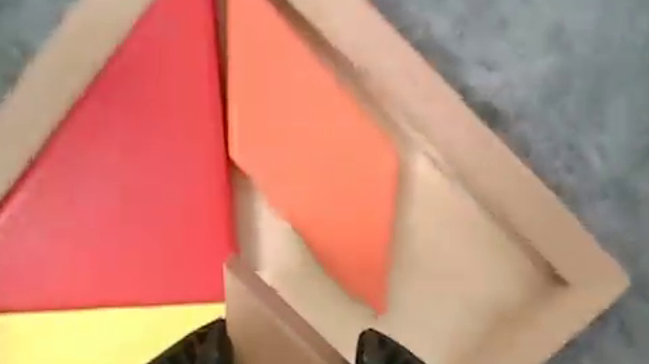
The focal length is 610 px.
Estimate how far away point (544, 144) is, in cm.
13.8
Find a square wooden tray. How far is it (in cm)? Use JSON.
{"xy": [591, 285], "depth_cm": 14.0}
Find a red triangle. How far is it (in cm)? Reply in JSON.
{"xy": [116, 197], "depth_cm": 13.5}
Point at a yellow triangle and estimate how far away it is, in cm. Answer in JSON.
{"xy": [88, 349], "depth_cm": 14.6}
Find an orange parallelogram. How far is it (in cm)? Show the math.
Pixel: (312, 148)
Edges: (252, 181), (354, 94)
Span in pixels = √((354 − 252)² + (181 − 94)²) = 134 px
Physical span ≈ 2.9 cm
Distance = focal length × physical span ÷ span in pixels = 610 × 2.9 ÷ 134 = 13.2 cm
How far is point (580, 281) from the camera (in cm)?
14.0
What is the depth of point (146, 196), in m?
0.14
